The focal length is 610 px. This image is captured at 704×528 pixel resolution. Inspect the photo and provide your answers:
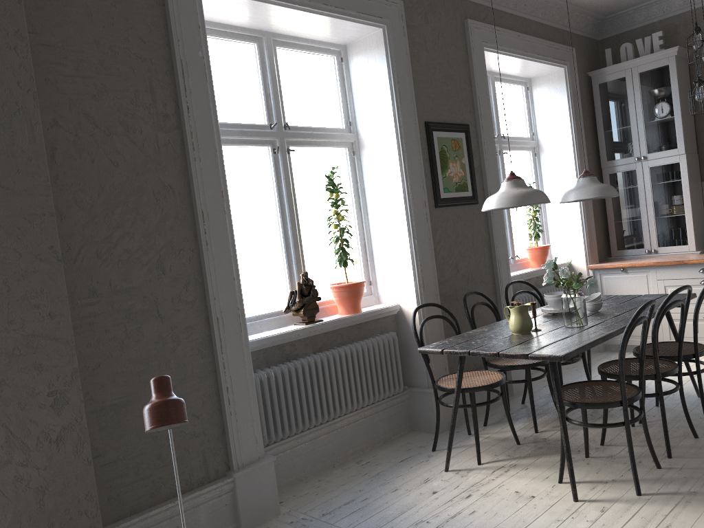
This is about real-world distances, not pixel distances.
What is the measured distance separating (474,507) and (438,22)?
132 inches

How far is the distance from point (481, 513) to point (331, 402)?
1162 millimetres

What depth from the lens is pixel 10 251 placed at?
227 cm

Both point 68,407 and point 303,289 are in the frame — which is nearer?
point 68,407

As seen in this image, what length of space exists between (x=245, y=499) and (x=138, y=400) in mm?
767

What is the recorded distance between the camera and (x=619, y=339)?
5777 millimetres

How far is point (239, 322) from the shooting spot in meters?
3.14

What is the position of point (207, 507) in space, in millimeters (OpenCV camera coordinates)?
(-829, 1183, 2964)

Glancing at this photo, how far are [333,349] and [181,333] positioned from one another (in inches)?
43.5

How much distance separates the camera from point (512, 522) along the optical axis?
2.82 metres

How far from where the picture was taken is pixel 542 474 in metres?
3.30

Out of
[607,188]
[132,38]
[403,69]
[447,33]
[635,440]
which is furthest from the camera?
[447,33]

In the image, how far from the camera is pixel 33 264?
233cm

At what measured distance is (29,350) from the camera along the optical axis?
230 cm

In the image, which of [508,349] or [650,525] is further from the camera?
[508,349]

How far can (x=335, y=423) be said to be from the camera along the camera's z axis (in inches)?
150

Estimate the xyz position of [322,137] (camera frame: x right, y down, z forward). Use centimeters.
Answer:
(-38, -86, 413)

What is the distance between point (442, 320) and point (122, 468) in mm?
2295

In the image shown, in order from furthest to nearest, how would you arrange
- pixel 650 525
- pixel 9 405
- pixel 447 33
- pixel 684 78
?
pixel 684 78 → pixel 447 33 → pixel 650 525 → pixel 9 405

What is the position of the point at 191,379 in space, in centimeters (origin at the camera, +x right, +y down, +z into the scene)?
(-91, 56, 297)

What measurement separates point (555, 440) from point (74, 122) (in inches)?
125

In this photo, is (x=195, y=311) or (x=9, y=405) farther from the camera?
(x=195, y=311)

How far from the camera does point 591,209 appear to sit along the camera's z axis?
6010mm
